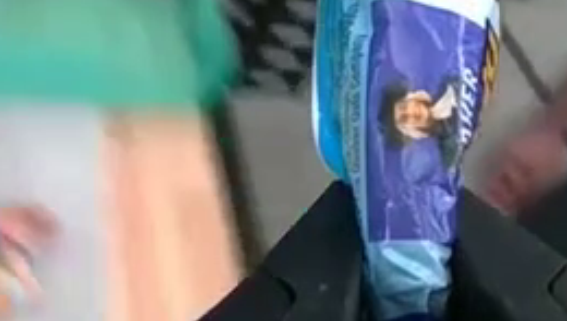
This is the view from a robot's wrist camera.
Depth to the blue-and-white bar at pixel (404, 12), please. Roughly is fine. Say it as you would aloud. three inches
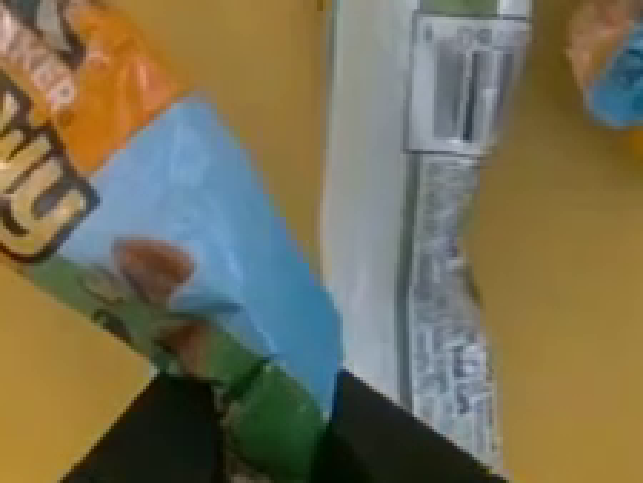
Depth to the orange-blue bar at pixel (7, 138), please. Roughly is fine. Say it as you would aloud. three inches
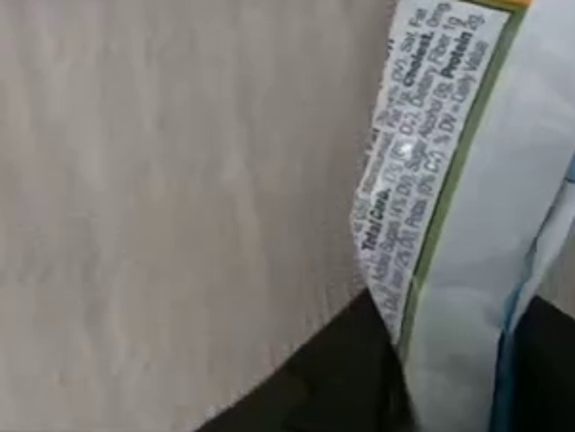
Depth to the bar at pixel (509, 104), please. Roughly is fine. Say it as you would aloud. three inches
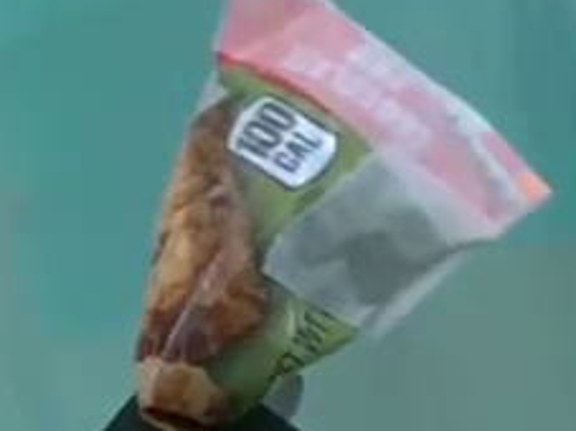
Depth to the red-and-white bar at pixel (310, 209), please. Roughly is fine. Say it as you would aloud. three inches
